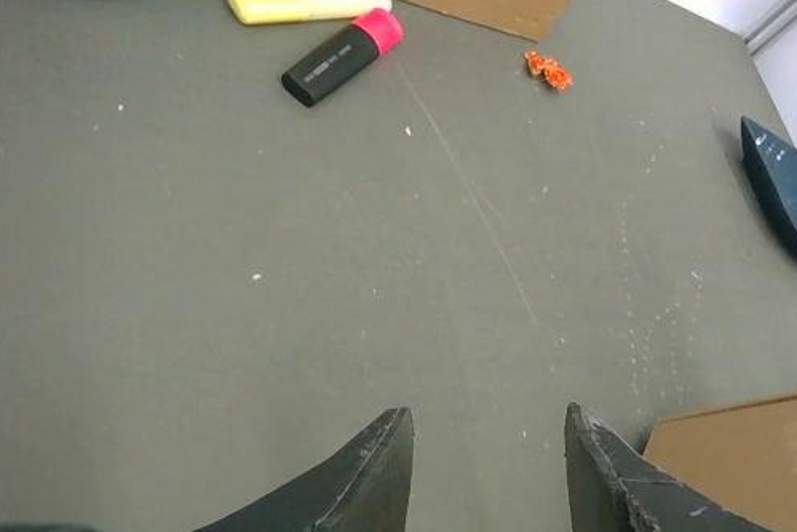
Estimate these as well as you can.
(1) Judging by the image, how wide do you think the pink highlighter at (352,48) is? (Unit: millimetres) A rough figure will do.
Solution: 25
(2) How far is the pink highlighter at (352,48) from where the picture was taken? (Unit: millimetres) A rough figure will do.
Solution: 390
(3) What is the true 3D distance from the yellow highlighter at (259,0) to the pink highlighter at (352,48)? (Unit: millimetres) A rough figure will do.
Solution: 58
